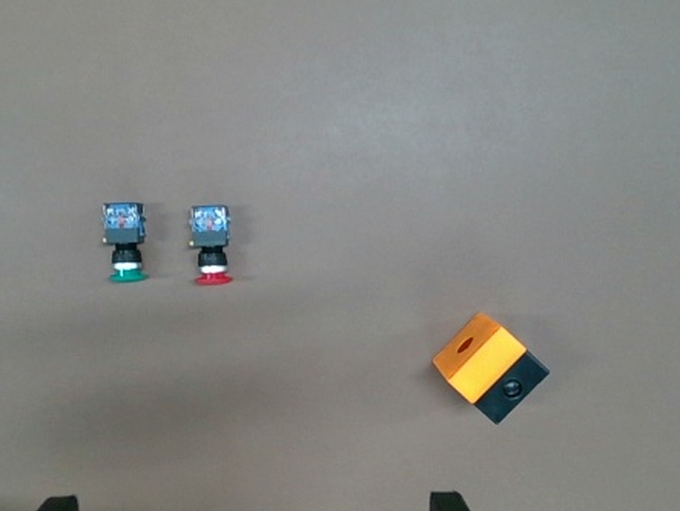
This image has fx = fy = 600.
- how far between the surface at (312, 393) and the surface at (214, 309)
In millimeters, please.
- 137 mm
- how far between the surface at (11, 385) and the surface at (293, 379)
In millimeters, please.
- 305 mm
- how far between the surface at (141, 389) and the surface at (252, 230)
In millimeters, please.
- 207 mm
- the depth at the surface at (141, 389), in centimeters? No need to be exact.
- 61 cm
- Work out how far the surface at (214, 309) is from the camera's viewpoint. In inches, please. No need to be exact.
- 24 in
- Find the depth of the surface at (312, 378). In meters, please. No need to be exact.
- 0.62 m
